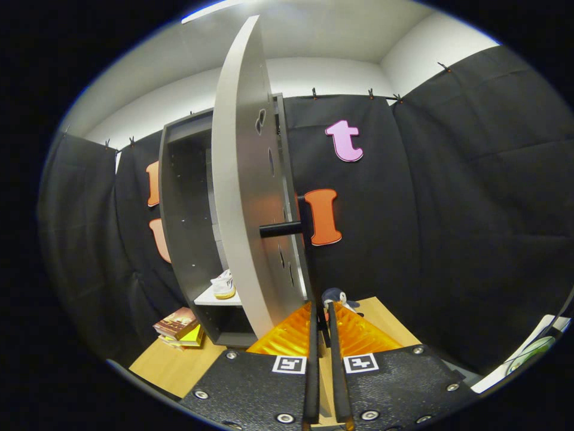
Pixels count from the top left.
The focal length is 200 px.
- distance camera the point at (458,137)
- Around 55.1 cm.
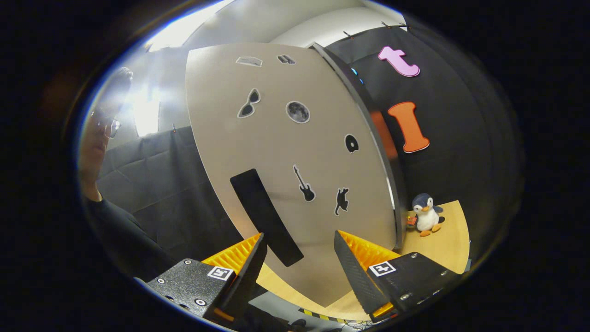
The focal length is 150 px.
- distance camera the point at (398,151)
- Around 66.2 cm.
